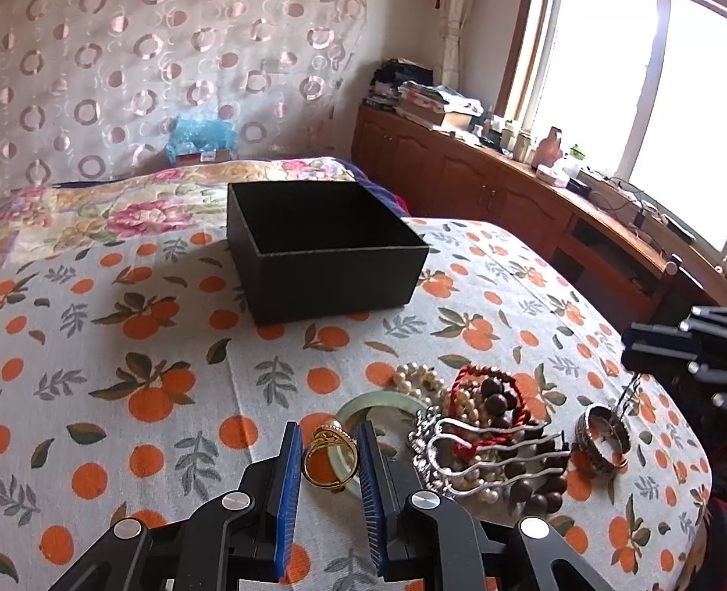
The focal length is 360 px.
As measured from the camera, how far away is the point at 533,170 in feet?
4.653

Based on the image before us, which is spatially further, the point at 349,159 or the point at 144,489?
the point at 349,159

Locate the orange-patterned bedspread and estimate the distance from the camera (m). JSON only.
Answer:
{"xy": [99, 355], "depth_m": 0.181}

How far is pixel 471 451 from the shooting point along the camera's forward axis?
172mm

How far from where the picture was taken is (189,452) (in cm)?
15.2

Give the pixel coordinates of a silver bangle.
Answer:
(602, 440)

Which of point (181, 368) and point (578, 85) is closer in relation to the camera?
point (181, 368)

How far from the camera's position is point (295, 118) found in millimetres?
1908

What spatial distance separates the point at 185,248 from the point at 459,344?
9.76 inches

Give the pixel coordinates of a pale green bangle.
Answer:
(378, 400)

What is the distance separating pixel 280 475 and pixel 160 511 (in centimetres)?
9.6

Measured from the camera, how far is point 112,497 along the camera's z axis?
119 mm

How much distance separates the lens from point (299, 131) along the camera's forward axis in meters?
1.967

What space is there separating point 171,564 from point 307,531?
10.0cm

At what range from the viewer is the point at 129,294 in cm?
23.1

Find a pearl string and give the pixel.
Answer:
[419,378]

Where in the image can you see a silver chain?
[483,454]

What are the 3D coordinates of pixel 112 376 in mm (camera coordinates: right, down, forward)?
(-150, 44, 172)

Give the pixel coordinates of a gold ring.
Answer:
(327, 460)

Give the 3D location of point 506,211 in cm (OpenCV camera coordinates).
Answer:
(60.5, -36.7, 141.0)

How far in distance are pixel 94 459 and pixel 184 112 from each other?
2.001m

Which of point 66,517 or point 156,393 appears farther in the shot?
point 156,393

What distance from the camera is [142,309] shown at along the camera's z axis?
22.2 cm
